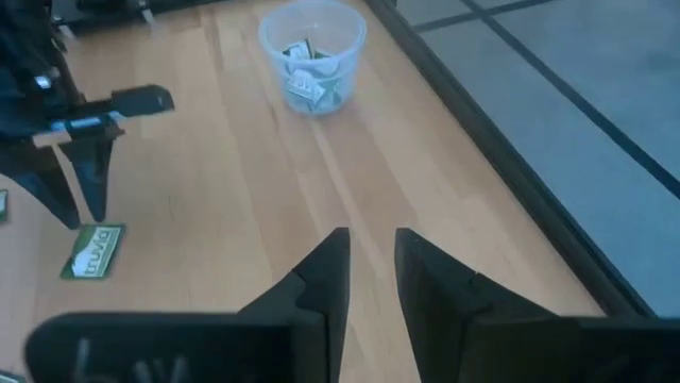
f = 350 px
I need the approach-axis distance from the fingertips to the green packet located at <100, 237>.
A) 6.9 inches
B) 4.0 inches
A) 6.9 inches
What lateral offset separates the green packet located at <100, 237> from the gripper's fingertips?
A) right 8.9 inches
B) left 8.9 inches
B) left 8.9 inches
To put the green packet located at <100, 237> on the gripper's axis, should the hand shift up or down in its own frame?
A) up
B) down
B) down
